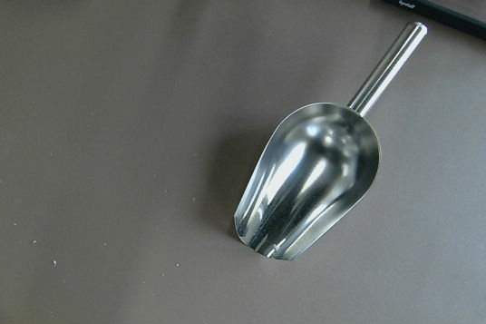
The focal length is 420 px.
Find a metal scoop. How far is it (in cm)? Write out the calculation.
Pixel: (308, 181)
Edge pixels: (291, 112), (379, 159)
Apparent size = √((379 - 291)² + (159 - 112)²) = 100 px
Physical size ≈ 8.6 cm
Depth = focal length · physical size / apparent size = 420 · 8.6 / 100 = 36.1 cm
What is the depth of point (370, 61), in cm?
41.3
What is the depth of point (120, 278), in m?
0.391
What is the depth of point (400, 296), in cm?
40.1
